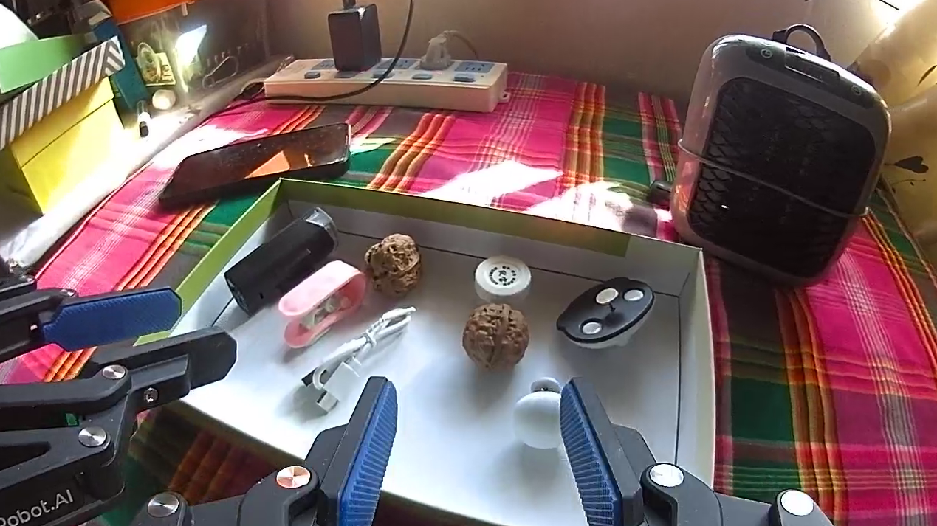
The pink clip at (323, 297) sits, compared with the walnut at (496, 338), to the left in the photo.
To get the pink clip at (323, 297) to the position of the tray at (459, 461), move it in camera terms 6.3 cm right, 6.3 cm down and 3.1 cm back.
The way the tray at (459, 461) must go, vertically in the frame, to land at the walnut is up.
